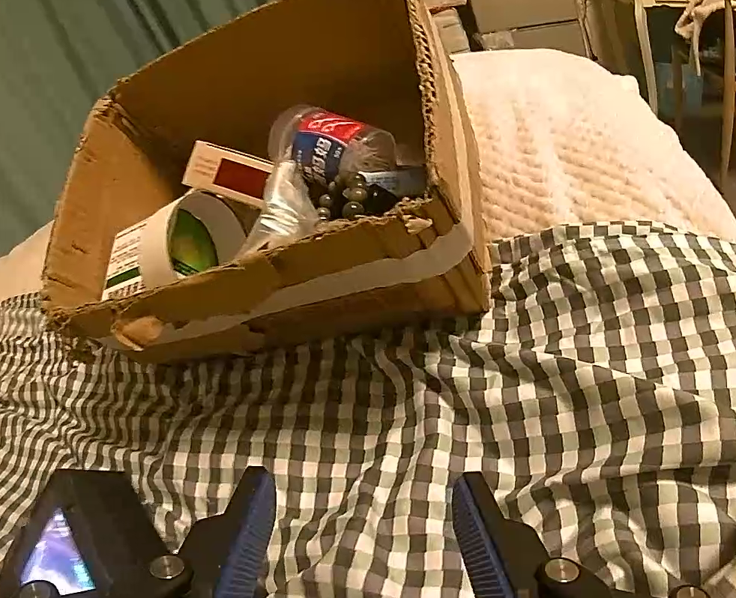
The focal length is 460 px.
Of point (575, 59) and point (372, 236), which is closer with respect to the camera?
point (372, 236)

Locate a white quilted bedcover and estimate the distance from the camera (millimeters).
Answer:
(560, 143), 316 millimeters

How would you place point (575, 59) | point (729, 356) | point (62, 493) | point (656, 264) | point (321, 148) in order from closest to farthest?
point (62, 493) < point (729, 356) < point (656, 264) < point (321, 148) < point (575, 59)

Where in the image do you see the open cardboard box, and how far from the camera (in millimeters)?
(246, 285), 215 millimeters

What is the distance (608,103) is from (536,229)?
0.491 feet

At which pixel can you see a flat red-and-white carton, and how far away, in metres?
(231,173), 0.272 metres

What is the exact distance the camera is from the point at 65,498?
11.5 cm

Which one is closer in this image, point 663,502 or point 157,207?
point 663,502

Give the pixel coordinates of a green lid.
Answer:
(178, 248)

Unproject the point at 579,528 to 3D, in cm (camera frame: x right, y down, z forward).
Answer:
(9.7, 10.1, 17.5)

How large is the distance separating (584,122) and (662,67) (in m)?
1.59

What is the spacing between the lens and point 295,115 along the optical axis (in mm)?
345

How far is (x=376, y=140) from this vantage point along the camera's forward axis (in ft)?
1.05

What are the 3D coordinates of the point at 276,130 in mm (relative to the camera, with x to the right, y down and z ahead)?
(-71, -136, 348)

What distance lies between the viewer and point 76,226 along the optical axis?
288mm

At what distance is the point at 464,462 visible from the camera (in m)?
0.23

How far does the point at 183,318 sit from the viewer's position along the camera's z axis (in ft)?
0.77

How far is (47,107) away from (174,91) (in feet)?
4.79

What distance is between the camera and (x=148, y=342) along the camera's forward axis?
22.0 centimetres

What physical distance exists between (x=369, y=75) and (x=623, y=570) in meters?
0.38

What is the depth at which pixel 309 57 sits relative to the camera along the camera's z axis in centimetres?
33.6
